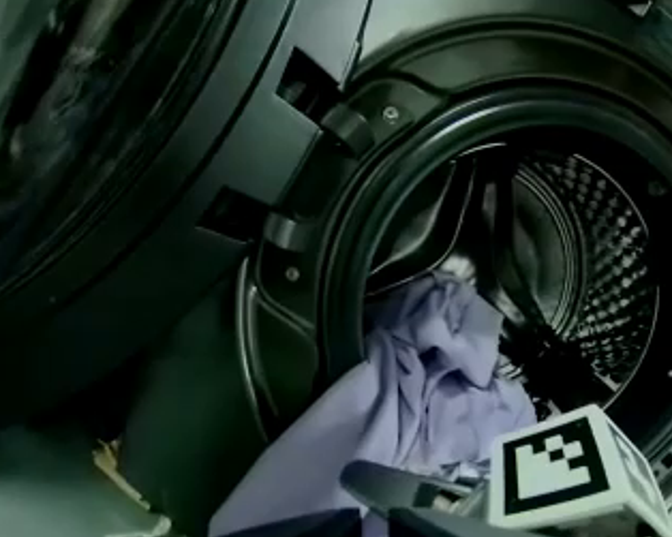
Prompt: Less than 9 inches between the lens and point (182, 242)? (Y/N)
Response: Y

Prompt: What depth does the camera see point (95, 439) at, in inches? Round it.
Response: 15 inches

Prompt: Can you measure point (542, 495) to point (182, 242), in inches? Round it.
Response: 9 inches

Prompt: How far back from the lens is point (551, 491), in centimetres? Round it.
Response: 11 centimetres

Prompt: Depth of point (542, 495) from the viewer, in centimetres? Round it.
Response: 11 centimetres

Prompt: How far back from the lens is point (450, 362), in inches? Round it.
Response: 11 inches

